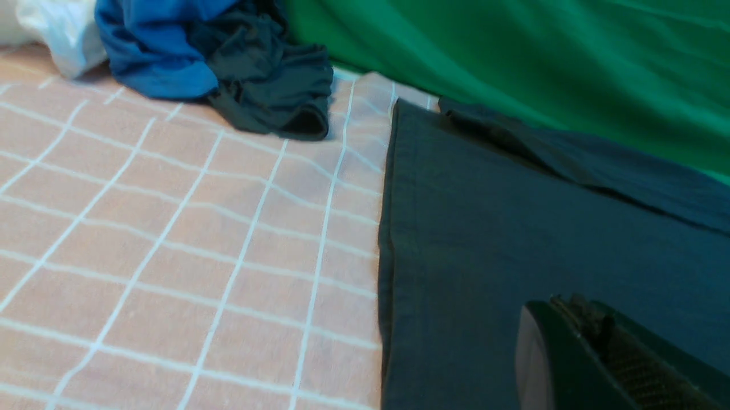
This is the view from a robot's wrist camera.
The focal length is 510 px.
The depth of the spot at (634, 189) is 23.4 inches.
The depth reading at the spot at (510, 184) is 21.0 inches.
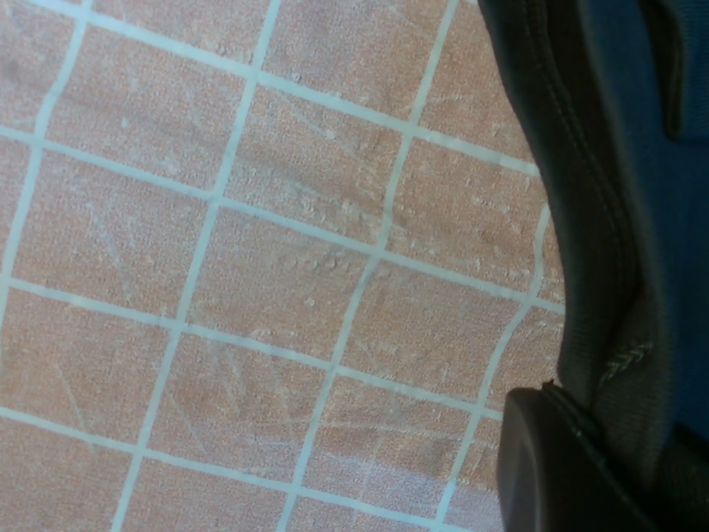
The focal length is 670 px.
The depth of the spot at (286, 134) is 7.7 inches.
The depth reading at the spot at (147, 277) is 7.7 inches.
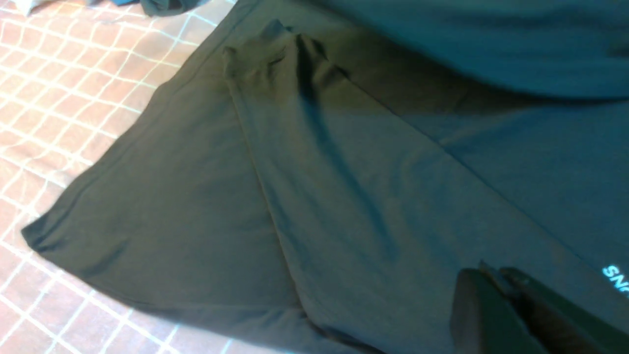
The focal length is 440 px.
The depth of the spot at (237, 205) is 16.8 inches.
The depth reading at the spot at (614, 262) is 12.3 inches.
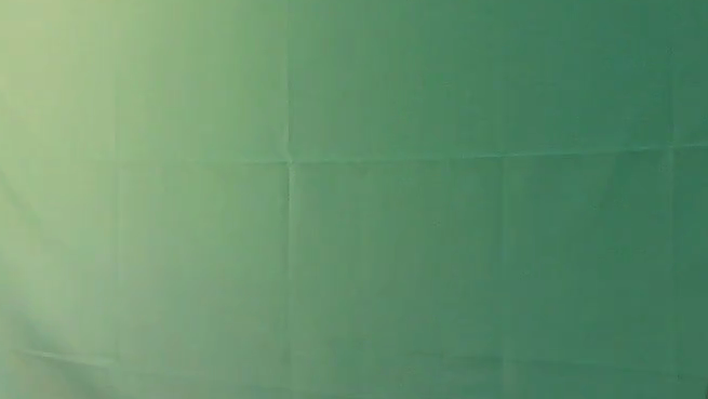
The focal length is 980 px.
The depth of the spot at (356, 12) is 32.9 inches.
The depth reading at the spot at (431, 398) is 32.0 inches.
